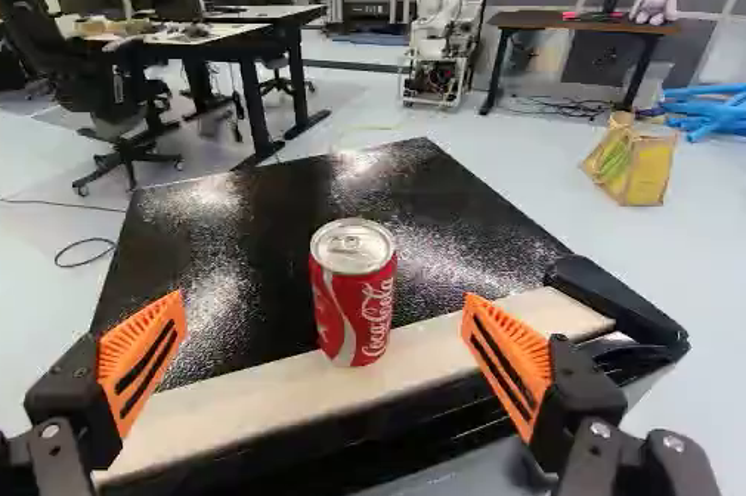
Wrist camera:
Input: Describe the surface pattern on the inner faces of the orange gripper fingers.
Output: Black stripes on orange
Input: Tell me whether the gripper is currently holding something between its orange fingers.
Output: No, it isn't gripping anything.
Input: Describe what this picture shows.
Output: A gripper with two orange fingers faces a red drink can standing on a pale strip at the edge of a black surface, with desks and a chair in the room behind.
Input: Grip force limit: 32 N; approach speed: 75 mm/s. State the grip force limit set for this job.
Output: The grip force limit is 32 N.
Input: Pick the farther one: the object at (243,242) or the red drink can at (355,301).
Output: the object at (243,242)
